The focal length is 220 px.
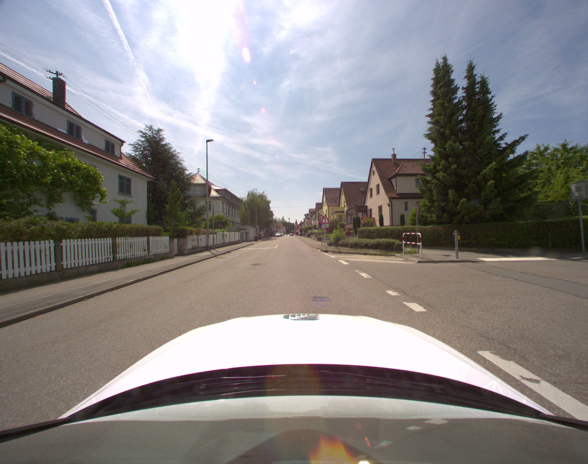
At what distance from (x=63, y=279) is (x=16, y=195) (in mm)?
5131

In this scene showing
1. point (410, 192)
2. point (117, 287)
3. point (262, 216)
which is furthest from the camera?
point (262, 216)

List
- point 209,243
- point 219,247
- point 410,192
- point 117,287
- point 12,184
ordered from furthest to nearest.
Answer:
point 410,192, point 219,247, point 209,243, point 12,184, point 117,287

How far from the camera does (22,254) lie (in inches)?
257

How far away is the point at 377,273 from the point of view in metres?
7.61

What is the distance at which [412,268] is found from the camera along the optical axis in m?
8.34

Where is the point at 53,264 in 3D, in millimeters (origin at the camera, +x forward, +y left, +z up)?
(7334, 8145, -1100)

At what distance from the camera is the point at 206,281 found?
7.13 meters

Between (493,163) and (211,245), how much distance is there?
21.4 m

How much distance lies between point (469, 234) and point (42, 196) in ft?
74.7

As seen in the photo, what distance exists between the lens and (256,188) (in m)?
51.8

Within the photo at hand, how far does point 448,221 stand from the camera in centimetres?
1437

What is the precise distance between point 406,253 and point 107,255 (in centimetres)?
1485

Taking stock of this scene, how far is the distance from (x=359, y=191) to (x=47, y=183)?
42.3 m

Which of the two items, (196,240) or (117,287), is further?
(196,240)

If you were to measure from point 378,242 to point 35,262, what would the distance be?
15469mm

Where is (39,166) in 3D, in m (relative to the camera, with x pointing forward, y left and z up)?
(10.52, 12.39, 3.03)

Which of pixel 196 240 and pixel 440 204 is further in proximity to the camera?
pixel 196 240

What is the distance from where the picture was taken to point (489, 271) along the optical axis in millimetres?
7511

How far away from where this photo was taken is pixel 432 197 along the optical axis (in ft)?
49.1

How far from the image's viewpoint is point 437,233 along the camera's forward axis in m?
14.6

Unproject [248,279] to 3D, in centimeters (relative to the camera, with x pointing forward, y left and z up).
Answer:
(713, 162, -155)

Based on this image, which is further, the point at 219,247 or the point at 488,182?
the point at 219,247
